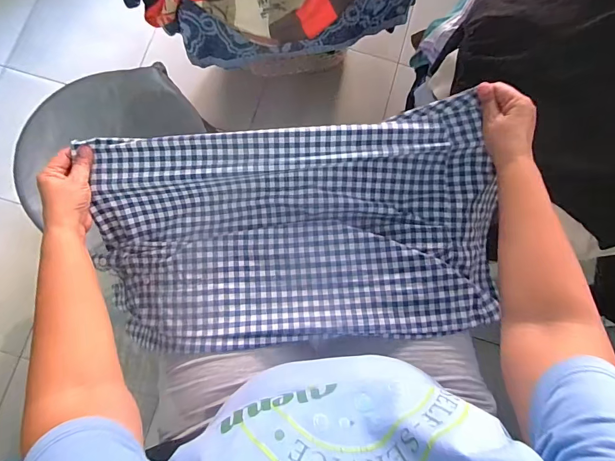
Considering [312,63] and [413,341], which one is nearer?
[413,341]

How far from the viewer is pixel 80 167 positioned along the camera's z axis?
1.605ft

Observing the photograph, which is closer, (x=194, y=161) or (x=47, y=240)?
(x=47, y=240)

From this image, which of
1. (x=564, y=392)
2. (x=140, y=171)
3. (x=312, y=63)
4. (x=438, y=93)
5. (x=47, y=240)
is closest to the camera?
(x=564, y=392)

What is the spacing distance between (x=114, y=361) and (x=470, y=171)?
537 mm

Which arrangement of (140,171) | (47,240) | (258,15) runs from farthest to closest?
(258,15) > (140,171) > (47,240)

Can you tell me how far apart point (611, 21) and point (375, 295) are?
537 millimetres

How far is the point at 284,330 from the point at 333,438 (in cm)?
20.7

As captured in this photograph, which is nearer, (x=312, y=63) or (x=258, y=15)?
(x=258, y=15)

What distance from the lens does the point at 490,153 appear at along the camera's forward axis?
1.682 ft

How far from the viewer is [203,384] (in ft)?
1.508

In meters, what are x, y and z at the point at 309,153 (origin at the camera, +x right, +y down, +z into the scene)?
(0.003, -0.113, 0.518)

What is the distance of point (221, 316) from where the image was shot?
490mm

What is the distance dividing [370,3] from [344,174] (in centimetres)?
48.5

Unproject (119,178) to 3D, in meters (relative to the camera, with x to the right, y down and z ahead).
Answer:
(-0.268, -0.074, 0.498)

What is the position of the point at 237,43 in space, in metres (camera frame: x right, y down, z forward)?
(-0.161, -0.432, 0.812)

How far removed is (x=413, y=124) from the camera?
1.697 ft

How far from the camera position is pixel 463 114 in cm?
51.4

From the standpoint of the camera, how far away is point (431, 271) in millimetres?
504

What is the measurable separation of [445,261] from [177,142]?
421 millimetres

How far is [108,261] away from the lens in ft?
1.744

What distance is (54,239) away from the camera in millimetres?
434

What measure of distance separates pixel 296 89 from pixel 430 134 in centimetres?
71.5
